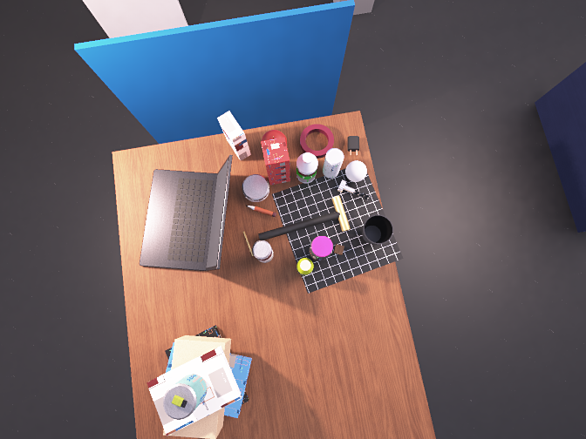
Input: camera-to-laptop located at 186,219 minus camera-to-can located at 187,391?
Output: around 35.4 centimeters
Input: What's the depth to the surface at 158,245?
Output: around 115.3 centimeters
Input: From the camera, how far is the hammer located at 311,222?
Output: around 115.2 centimeters
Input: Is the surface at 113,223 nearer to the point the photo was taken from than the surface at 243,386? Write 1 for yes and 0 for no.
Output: 0
